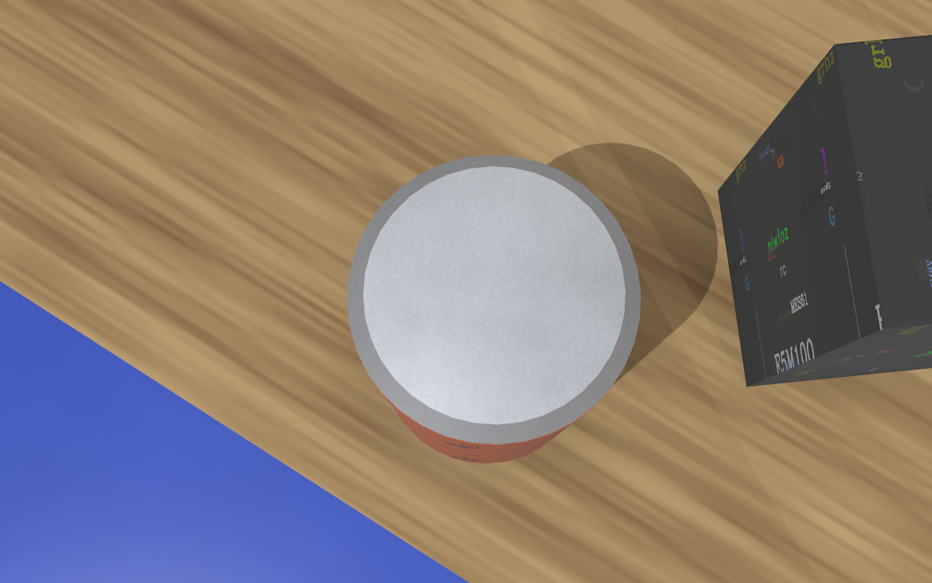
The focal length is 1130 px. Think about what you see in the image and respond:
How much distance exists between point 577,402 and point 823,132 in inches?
3.60

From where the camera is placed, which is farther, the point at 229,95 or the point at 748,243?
the point at 229,95

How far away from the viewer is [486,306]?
0.814 ft

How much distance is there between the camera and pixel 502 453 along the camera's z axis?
0.295m

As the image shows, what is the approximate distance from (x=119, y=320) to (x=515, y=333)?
0.176 m

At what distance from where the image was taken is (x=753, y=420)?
365 mm

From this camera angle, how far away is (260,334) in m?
0.370

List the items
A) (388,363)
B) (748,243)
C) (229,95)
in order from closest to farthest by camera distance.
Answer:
1. (388,363)
2. (748,243)
3. (229,95)

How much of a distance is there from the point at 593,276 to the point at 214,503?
0.561ft

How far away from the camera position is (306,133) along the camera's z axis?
0.383m

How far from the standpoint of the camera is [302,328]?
0.371 m

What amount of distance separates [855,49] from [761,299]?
10.0 cm

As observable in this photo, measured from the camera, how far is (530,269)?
25.0 cm

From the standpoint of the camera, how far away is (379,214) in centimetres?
25.5

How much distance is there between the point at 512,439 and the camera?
0.246 metres

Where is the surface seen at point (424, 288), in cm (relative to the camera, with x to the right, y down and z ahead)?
(-0.9, -0.1, 24.9)

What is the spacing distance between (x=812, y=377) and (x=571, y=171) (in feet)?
0.339

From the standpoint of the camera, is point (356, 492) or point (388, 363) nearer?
point (388, 363)

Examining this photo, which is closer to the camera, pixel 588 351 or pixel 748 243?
pixel 588 351

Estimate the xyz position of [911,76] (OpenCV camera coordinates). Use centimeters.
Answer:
(10.1, -4.9, 25.6)

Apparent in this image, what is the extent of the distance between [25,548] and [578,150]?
0.727ft

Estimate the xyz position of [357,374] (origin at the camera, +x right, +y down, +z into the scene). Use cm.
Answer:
(-3.6, 2.7, 36.8)

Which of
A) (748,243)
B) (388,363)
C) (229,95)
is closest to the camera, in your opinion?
(388,363)
